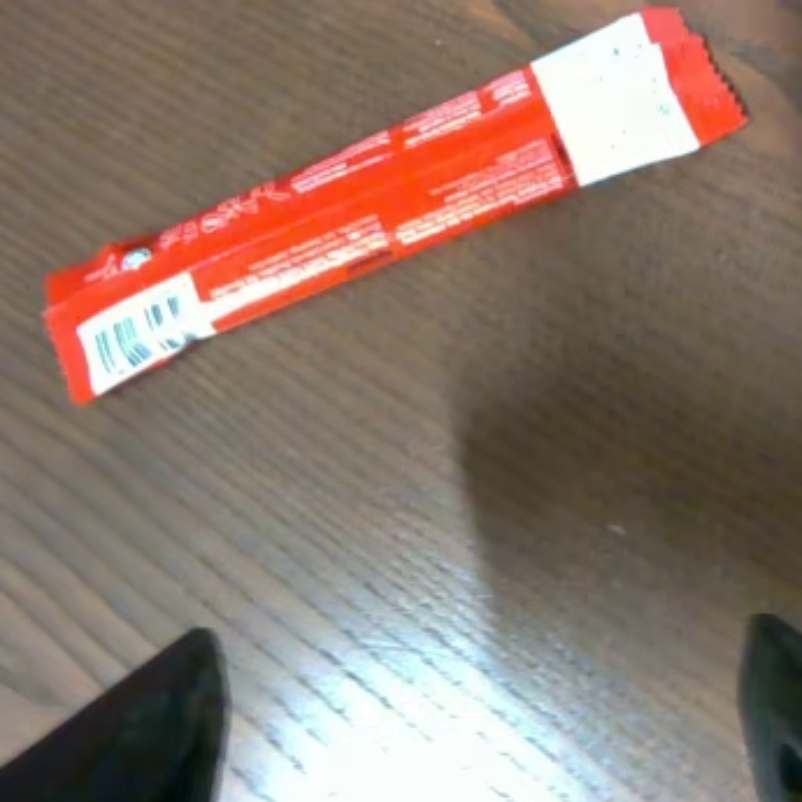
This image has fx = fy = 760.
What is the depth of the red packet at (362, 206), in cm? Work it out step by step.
True size ≈ 15.6 cm
Edge pixels: (52, 334), (710, 63)
Apparent size = √((710 − 52)² + (334 − 63)²) = 712 px
Depth = focal length × true size ÷ apparent size = 760 × 15.6 ÷ 712 = 16.7 cm
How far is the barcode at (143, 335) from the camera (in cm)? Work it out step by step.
True size ≈ 1.5 cm
Edge pixels: (125, 301), (156, 361)
Apparent size = √((156 − 125)² + (361 − 301)²) = 68 px
Depth = focal length × true size ÷ apparent size = 760 × 1.5 ÷ 68 = 16.8 cm
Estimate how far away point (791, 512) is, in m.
0.147
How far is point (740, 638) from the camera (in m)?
0.147
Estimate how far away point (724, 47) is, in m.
0.158
